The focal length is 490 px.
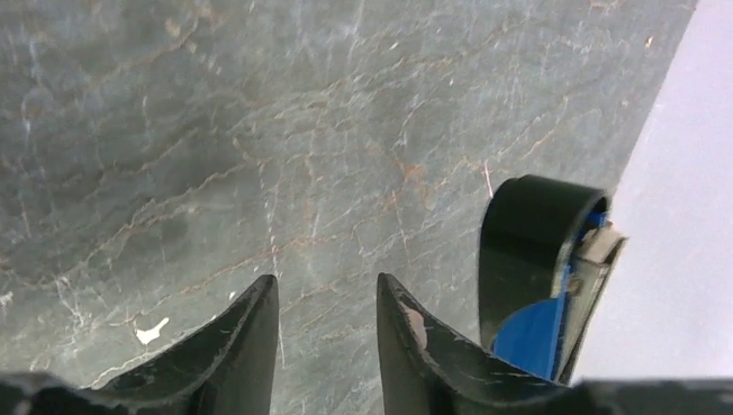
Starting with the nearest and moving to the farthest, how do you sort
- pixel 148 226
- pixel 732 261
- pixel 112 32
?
pixel 112 32 < pixel 148 226 < pixel 732 261

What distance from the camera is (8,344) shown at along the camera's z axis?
0.12 m

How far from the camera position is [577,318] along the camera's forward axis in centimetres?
13.6

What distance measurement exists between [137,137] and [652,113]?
2.116 ft

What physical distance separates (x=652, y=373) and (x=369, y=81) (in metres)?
0.63

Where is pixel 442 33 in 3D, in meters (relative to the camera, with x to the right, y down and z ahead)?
(0.031, -0.073, 0.210)

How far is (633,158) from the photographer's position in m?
0.63

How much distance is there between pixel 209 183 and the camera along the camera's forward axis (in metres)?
0.15

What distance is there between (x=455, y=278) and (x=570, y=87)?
6.20 inches

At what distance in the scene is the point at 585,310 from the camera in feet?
0.45

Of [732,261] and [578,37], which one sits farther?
[732,261]

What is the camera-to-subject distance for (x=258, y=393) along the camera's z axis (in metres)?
0.10

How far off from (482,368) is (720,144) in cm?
64.3

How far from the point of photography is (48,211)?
0.11 metres

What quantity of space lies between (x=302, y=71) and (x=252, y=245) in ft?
0.20

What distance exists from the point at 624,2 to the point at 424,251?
25.3 cm

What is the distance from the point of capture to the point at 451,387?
66 millimetres

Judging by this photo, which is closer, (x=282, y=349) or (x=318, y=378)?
(x=282, y=349)

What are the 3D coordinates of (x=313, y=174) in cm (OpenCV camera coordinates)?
(-2.0, -1.2, 18.0)

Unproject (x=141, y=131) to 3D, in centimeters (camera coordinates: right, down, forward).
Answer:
(-5.9, -2.0, 12.3)

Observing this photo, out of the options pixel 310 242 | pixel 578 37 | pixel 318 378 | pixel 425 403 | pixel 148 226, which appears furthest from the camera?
pixel 578 37

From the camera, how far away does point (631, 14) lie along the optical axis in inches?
15.52

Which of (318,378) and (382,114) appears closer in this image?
(382,114)
